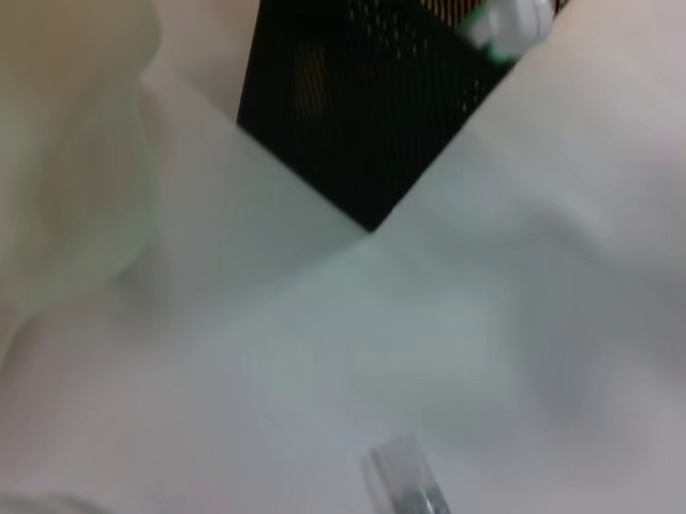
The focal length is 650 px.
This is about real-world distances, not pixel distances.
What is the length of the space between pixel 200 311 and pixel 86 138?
7.4 centimetres

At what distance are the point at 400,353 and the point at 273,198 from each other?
0.077 meters

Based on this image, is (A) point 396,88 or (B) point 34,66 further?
(B) point 34,66

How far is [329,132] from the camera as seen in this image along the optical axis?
0.731ft

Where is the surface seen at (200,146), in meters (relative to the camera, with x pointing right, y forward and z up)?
(-0.052, 0.253, 0.044)

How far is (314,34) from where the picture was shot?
0.628 feet

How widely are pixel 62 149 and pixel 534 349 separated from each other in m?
0.192

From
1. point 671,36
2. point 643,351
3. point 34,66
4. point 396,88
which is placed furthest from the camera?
point 671,36

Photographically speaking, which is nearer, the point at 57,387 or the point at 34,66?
the point at 57,387

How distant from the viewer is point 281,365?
0.232 meters

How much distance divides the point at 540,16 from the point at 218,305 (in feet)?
0.466

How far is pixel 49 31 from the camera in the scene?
0.234 meters

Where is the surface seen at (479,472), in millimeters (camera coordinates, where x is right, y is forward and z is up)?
(52, 236, -77)

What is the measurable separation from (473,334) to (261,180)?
0.102 meters

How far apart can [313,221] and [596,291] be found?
12.3 cm

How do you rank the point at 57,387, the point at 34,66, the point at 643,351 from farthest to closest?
the point at 643,351 > the point at 34,66 > the point at 57,387

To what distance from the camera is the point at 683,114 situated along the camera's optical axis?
1.057 ft

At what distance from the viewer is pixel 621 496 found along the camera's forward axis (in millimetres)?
247

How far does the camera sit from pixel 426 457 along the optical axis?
23.3 cm

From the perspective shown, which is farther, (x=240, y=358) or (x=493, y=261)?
(x=493, y=261)

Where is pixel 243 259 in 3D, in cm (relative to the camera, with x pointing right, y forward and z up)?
(-3.4, 24.2, 0.0)

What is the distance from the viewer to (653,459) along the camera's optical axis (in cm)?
25.5

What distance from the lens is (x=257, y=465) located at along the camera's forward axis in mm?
219
